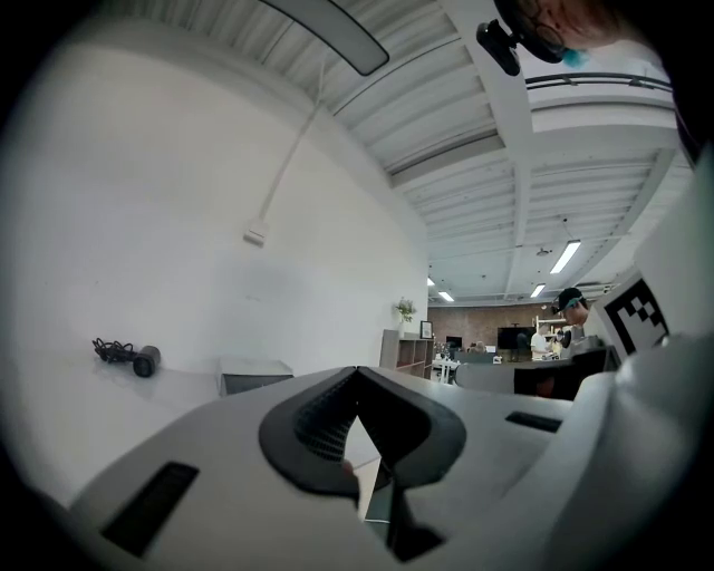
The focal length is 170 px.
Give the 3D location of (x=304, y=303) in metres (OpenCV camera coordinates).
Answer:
(-0.242, 0.084, 0.774)

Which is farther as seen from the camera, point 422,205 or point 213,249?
point 422,205

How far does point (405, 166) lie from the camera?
1.46 metres

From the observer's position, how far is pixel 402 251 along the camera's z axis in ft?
5.16

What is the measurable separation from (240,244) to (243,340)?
37.3 centimetres

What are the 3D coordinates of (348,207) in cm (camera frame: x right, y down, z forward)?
(-4.5, -51.5, 105.2)

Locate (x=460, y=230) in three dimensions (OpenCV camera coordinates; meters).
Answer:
(1.599, -0.855, 2.272)

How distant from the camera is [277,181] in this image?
2.269 feet

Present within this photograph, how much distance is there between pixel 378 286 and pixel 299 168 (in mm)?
912

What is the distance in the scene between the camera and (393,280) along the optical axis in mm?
1396

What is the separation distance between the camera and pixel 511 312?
13.971 ft

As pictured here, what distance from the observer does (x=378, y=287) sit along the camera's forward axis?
1231 millimetres

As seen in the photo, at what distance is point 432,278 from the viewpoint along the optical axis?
4235 mm

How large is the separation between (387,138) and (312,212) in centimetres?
110.4

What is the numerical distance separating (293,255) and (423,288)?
159.7cm

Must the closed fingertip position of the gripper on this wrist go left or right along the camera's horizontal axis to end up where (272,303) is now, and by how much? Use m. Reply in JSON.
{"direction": "left", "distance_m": 0.353}

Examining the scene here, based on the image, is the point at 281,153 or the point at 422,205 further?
the point at 422,205

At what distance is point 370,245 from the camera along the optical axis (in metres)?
1.20

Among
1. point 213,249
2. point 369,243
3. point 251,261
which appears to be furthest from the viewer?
point 369,243

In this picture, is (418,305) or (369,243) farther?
(418,305)

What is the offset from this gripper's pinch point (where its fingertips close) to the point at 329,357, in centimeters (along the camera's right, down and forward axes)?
(-14.6, 32.9, 74.8)

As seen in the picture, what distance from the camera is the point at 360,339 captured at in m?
1.05

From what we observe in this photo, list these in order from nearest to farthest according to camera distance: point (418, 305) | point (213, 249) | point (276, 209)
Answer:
point (213, 249), point (276, 209), point (418, 305)

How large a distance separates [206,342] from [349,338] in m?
0.71

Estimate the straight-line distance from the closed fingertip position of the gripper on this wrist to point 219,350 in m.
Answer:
0.65

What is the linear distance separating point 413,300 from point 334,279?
105.1 centimetres

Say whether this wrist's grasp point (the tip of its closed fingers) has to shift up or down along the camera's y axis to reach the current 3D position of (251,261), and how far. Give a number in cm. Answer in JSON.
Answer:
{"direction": "up", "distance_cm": 15.2}
